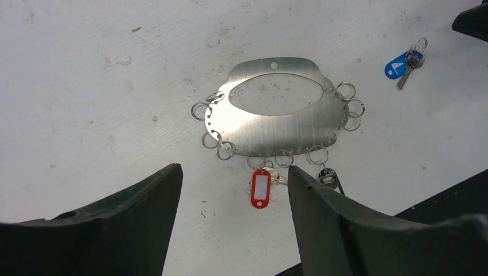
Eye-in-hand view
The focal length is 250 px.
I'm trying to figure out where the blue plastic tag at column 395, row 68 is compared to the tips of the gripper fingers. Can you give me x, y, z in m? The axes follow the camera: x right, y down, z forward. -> (0.194, -0.106, 0.155)
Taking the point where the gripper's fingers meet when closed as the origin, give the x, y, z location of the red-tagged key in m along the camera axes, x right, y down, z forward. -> (0.028, 0.026, 0.152)
